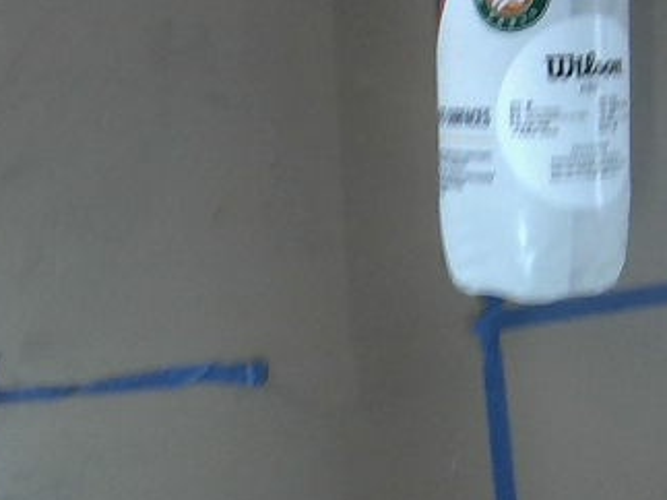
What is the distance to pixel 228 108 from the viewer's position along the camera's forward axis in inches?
16.07

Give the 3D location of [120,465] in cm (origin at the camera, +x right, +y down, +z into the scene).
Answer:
(-9.6, 9.7, 43.1)

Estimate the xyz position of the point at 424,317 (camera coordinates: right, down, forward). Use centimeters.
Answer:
(4.1, 3.0, 43.7)

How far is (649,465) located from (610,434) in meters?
0.025

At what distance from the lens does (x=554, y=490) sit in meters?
0.460

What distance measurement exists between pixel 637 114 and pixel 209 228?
195 millimetres

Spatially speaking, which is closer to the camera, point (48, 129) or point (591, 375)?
point (48, 129)

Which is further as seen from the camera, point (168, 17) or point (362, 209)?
point (362, 209)

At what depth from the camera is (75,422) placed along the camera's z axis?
42.5 cm

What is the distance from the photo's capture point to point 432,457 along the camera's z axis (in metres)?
0.450

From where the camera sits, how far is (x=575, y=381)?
45.1 centimetres

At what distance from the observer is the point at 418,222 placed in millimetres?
428

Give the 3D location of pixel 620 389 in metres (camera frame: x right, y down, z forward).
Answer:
(0.132, 0.064, 0.455)

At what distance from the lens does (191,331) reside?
42.4 centimetres

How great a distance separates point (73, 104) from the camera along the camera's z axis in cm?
39.9

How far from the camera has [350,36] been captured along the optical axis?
1.343ft

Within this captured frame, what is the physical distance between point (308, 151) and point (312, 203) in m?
0.023

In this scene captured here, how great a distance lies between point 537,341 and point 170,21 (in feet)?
0.714

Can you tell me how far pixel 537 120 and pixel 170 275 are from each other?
0.558 feet

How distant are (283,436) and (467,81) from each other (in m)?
0.182

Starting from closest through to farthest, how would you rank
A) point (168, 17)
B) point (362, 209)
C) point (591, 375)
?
point (168, 17)
point (362, 209)
point (591, 375)

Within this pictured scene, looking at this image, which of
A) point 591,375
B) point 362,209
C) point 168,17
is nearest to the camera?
point 168,17

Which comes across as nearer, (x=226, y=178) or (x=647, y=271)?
(x=226, y=178)
